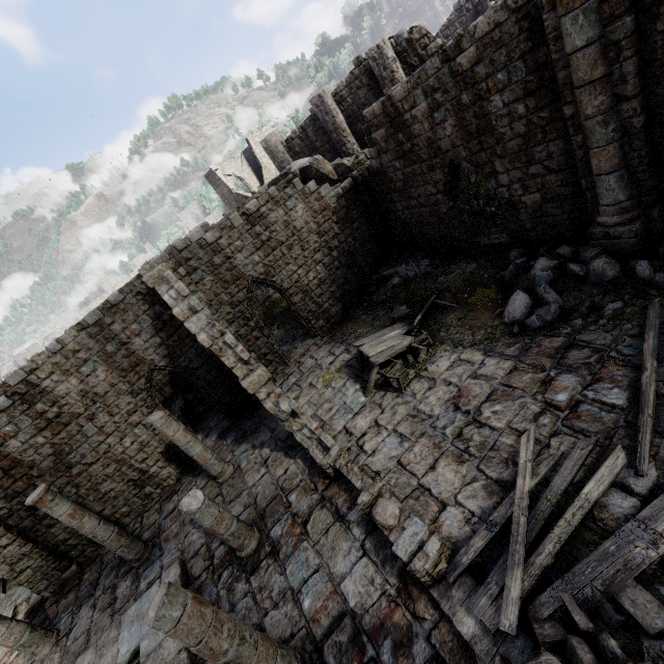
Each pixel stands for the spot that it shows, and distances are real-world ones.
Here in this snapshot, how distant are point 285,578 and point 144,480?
28.5ft

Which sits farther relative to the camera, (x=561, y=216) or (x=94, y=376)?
(x=94, y=376)

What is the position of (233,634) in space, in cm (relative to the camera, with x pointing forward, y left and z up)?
(490, 145, -446)

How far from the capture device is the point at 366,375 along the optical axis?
1124cm

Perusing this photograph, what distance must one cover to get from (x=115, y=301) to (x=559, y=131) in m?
14.3

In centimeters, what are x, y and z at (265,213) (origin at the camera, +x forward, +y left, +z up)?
(1379, 278, 493)

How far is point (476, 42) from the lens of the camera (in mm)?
8141

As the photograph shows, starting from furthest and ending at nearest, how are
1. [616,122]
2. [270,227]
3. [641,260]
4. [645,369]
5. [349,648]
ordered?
[270,227]
[641,260]
[616,122]
[645,369]
[349,648]

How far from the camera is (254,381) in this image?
9094 millimetres

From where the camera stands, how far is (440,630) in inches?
207

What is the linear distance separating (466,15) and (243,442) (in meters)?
30.9

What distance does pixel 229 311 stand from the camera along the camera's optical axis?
45.0 feet

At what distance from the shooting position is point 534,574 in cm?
500

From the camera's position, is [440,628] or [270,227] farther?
[270,227]

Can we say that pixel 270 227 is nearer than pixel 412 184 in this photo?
No

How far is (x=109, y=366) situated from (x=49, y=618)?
339 inches

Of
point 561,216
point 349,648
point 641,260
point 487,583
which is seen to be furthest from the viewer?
point 561,216

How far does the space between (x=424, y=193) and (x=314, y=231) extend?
4.89 metres

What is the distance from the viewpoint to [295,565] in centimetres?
758

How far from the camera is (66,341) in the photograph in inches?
451

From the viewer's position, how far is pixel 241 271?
1367 centimetres

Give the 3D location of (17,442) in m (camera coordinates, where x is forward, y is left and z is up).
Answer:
(11.21, 10.63, -3.73)

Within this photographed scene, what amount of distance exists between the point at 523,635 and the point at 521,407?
4.09 metres
